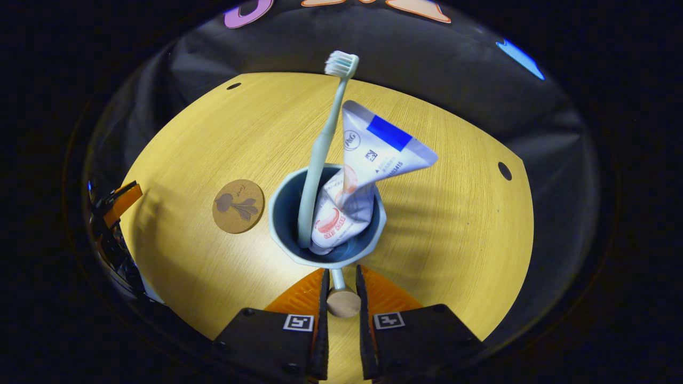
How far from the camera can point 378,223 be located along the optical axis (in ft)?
0.35

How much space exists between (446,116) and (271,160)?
0.42 meters

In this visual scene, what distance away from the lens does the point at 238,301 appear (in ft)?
0.49

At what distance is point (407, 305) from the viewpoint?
75 millimetres

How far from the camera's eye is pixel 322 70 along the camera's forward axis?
0.38 m

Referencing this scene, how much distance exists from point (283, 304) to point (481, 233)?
27.8cm

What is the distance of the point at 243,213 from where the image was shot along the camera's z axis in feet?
0.65

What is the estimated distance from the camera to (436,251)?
185mm

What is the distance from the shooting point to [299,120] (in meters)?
0.28

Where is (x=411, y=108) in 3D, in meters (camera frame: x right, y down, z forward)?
(0.161, -0.231, 0.320)

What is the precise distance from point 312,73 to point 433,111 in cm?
37.6

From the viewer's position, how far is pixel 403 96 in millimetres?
346

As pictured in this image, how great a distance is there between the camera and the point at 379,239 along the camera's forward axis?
19.3cm

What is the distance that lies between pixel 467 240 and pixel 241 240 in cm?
31.0

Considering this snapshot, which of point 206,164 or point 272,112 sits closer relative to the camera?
point 206,164

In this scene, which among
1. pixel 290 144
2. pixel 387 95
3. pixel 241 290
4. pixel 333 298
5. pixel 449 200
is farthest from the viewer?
pixel 387 95

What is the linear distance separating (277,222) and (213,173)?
0.21 m

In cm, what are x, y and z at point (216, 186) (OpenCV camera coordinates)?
(-19.6, -1.8, 21.4)

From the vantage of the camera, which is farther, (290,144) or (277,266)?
(290,144)

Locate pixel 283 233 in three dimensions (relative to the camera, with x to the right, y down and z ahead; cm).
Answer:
(-4.0, 2.9, 11.1)

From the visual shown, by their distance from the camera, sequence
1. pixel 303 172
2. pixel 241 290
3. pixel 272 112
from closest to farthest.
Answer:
pixel 303 172
pixel 241 290
pixel 272 112

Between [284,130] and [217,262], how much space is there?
0.26 m

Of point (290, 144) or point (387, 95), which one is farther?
point (387, 95)
